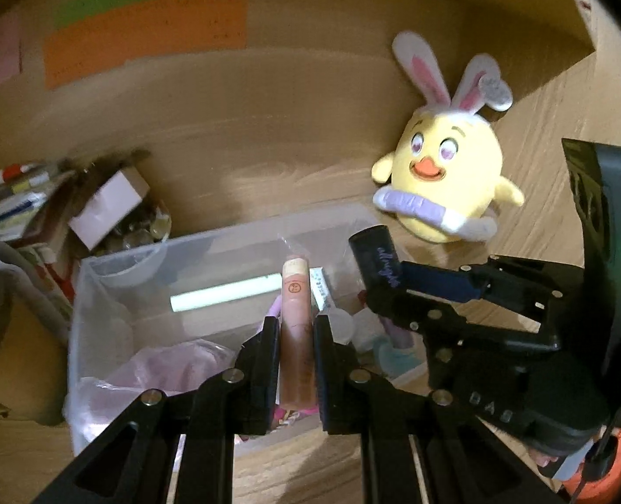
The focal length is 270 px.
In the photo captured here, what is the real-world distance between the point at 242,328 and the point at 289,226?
98 mm

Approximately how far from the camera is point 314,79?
0.841 ft

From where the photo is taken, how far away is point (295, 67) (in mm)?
237

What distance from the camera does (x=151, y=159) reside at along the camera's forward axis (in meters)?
0.234

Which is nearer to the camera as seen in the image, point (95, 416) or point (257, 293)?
point (95, 416)

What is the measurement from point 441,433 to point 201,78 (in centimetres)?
30.0

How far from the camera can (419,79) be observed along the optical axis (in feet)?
0.890

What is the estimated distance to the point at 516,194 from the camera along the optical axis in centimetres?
22.6

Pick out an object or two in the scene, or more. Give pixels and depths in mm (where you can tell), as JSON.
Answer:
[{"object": "clear plastic bin", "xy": [92, 324]}, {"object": "jar", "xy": [161, 226], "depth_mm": 225}, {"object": "peach-brown lip gloss tube", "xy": [297, 324], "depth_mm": 117}, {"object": "black-capped bottle", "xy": [375, 259], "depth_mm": 151}]

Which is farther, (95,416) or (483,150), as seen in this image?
(483,150)

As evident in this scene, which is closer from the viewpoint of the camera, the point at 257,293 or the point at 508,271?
the point at 508,271

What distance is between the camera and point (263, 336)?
10.1 cm

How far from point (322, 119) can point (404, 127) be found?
0.139 m

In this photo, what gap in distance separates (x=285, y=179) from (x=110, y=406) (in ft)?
0.996

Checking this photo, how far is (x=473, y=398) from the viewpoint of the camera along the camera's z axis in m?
0.071

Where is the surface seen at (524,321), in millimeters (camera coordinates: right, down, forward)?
(277, 87, 255)

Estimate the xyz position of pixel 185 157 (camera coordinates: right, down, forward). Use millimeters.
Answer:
(-132, -103, 253)

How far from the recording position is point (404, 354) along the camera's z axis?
0.581 feet
